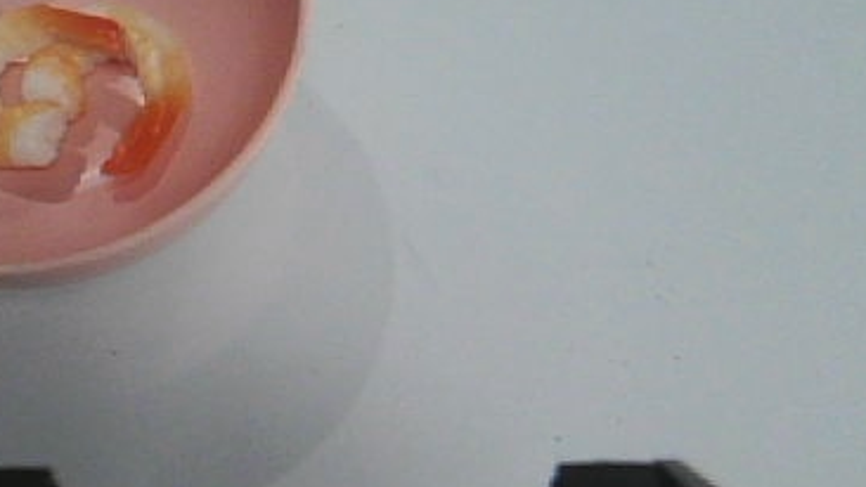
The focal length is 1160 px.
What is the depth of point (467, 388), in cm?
29.7
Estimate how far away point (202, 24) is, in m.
0.309
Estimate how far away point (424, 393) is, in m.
0.297
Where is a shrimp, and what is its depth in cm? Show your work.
Pixel: (15, 81)
Edges: (61, 150), (71, 11)
Size in pixels = sqrt((71 - 61)^2 + (150 - 11)^2) = 139 px
Real size ≈ 3.7 cm
Depth = focal length * real size / size in pixels = 1160 * 3.7 / 139 = 30.9 cm
